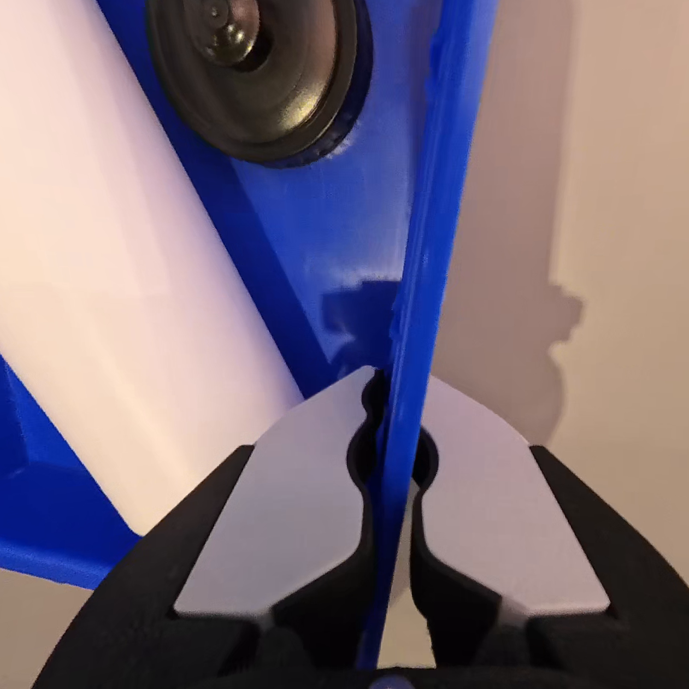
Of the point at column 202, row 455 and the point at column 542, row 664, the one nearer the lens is the point at column 542, row 664.
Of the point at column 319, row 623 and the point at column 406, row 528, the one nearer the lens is the point at column 319, row 623.
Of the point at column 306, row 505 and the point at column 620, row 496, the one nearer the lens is the point at column 306, row 505.
